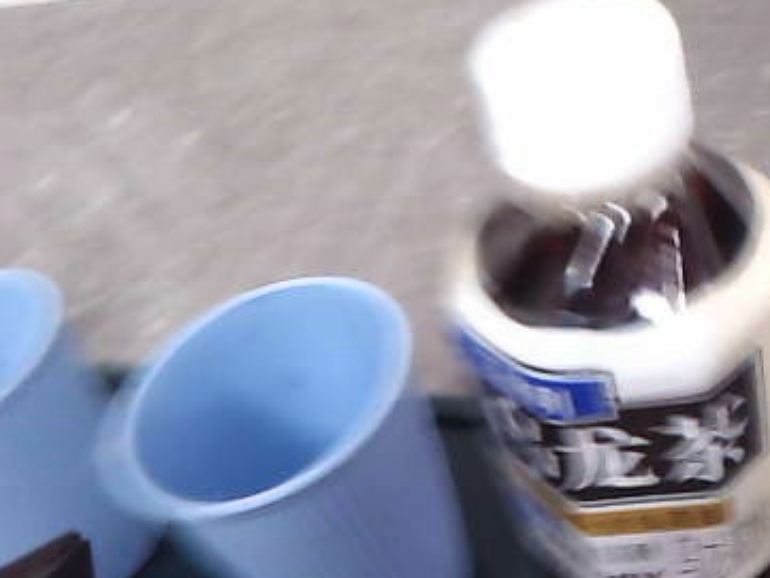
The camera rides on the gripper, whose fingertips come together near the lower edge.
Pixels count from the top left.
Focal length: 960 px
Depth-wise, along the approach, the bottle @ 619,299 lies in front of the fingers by 4 cm.
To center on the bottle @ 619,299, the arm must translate right.
